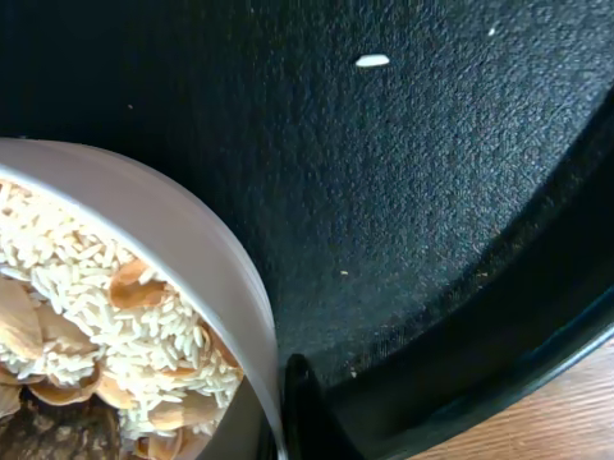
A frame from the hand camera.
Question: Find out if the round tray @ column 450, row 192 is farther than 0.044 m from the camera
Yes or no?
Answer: Yes.

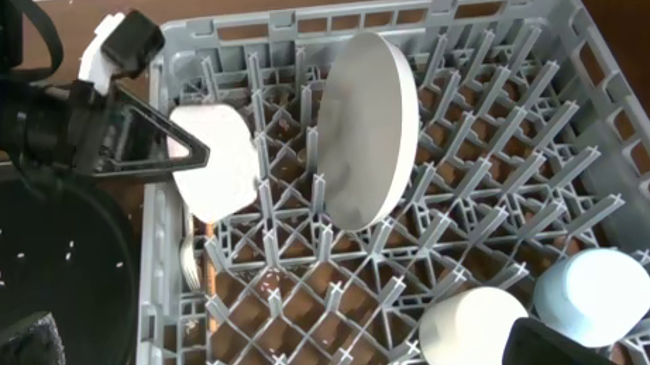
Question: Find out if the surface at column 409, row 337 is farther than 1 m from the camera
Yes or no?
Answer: No.

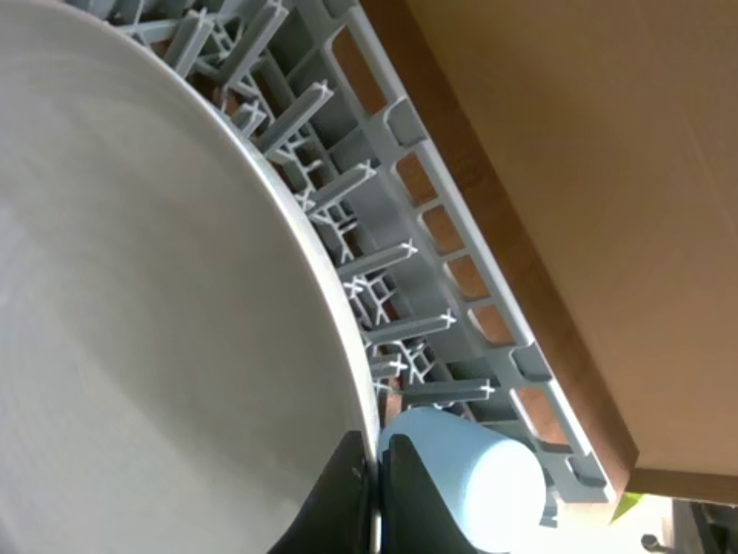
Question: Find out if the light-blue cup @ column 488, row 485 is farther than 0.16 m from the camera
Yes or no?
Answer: Yes.

